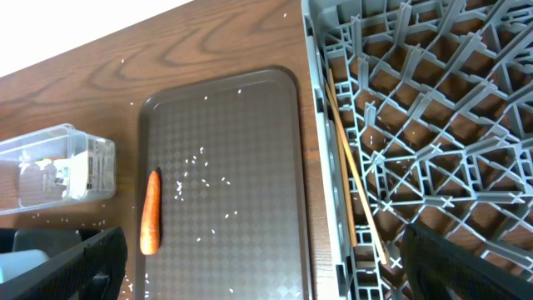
The gap from the gripper tips to the carrot is around 16.1 inches.
